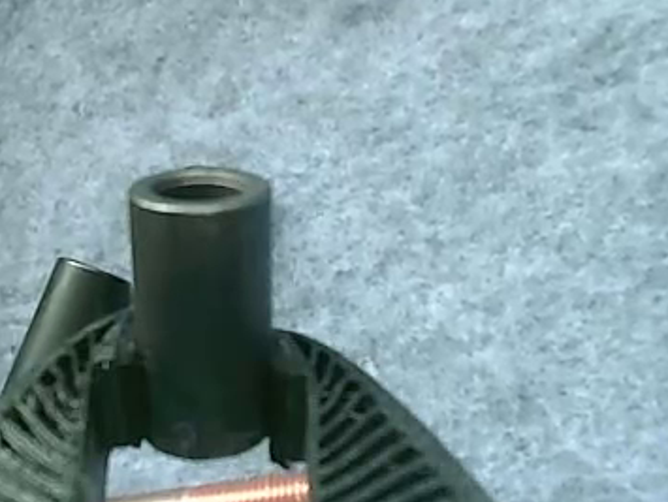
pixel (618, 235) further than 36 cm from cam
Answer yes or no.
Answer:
No.
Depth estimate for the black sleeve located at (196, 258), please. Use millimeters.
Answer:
Estimated at 107 mm.
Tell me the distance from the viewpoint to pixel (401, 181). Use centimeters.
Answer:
About 18.5 cm from the camera.
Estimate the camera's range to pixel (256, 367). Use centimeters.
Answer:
Roughly 11.6 cm.
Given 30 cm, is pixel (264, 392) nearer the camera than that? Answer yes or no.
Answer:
Yes.
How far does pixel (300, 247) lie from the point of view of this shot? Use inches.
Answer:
About 7.4 in from the camera.
